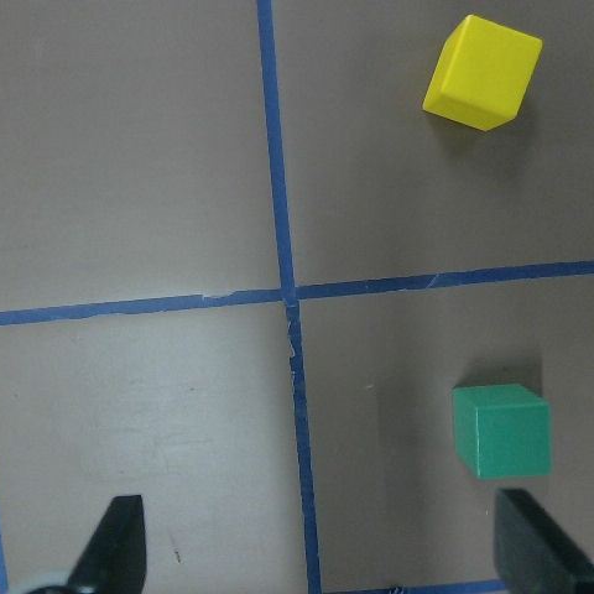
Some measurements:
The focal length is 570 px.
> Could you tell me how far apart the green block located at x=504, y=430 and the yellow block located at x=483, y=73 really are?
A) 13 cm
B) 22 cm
B
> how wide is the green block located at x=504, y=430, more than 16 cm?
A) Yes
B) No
B
